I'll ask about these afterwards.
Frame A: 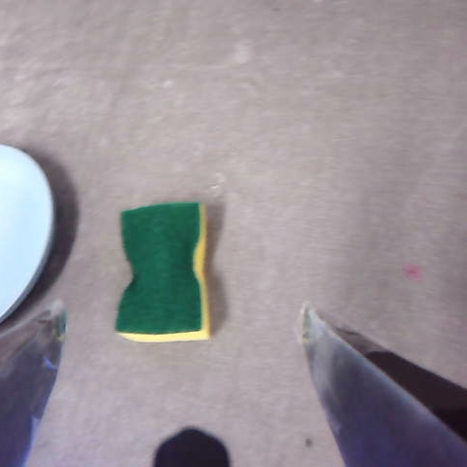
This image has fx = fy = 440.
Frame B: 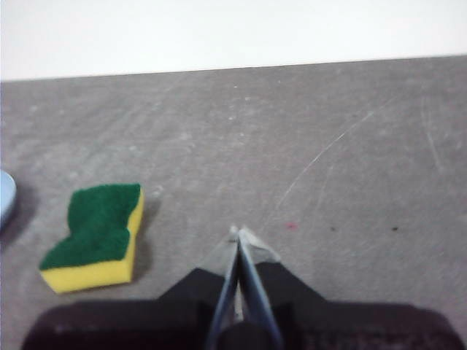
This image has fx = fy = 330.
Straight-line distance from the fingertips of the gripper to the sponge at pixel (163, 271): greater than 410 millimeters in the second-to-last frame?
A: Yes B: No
B: No

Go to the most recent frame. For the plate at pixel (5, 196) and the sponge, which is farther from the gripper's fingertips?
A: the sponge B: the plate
B: the plate

